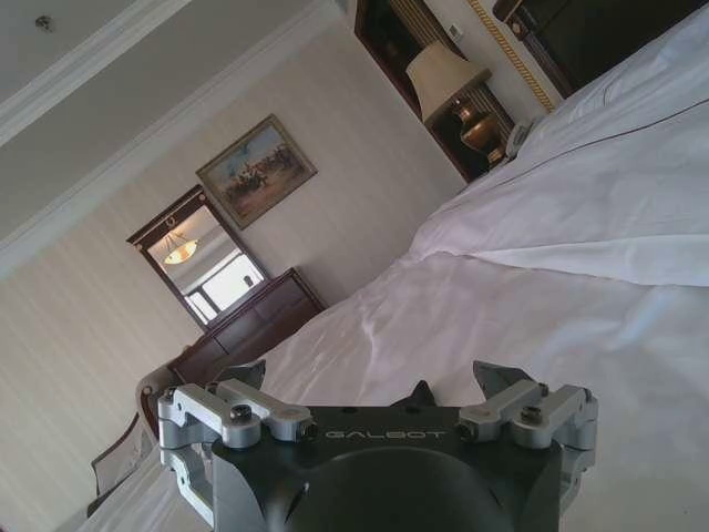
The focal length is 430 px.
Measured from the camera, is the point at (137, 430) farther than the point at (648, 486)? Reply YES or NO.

YES.

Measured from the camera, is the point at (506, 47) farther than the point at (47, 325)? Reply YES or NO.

NO.

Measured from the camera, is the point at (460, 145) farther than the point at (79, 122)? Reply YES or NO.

YES.

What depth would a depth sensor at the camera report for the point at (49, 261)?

I'd say 3.51 meters.

